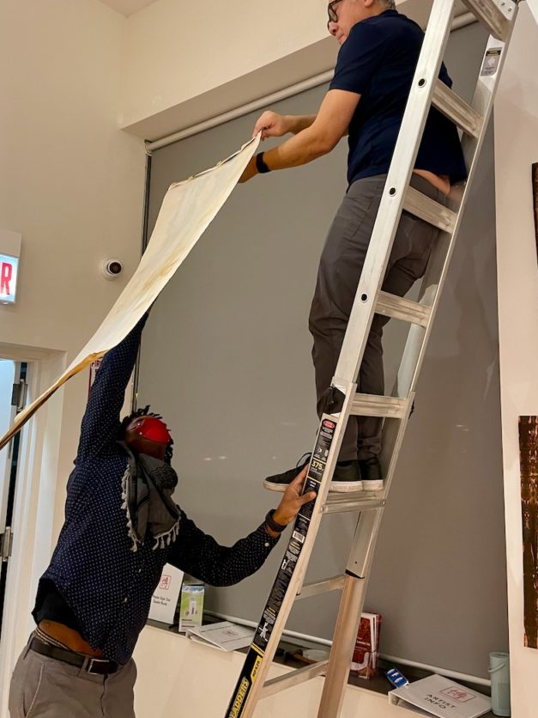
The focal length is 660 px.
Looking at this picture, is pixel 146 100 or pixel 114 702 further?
pixel 146 100

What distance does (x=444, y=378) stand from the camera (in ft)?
7.51

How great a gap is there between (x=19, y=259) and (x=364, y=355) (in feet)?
6.43

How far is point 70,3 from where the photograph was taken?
320cm

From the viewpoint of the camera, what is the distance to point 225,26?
295cm

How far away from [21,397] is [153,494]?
1.80 metres

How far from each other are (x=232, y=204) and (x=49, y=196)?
86cm

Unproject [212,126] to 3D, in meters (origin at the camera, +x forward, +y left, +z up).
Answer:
(3.24, 0.28, 1.15)

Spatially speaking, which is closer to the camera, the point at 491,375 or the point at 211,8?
the point at 491,375

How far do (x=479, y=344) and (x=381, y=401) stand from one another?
0.87 meters

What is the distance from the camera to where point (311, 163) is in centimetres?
277

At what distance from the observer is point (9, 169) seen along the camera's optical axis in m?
2.91

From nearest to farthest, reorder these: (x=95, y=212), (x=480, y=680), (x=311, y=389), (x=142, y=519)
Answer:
(x=142, y=519)
(x=480, y=680)
(x=311, y=389)
(x=95, y=212)

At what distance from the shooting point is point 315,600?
246 cm

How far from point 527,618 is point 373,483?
0.63 metres

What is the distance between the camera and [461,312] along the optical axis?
2287mm

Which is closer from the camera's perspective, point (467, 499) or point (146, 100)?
point (467, 499)

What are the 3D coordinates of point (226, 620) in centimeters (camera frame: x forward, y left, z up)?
(275, 18, -108)

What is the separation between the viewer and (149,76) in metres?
3.26

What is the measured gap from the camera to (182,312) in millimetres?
3184

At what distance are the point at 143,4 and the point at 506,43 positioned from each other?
2313 mm

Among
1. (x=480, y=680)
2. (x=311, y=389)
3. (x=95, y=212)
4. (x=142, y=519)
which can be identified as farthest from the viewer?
(x=95, y=212)

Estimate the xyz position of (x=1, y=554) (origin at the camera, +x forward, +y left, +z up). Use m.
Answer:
(3.11, 1.25, -0.91)
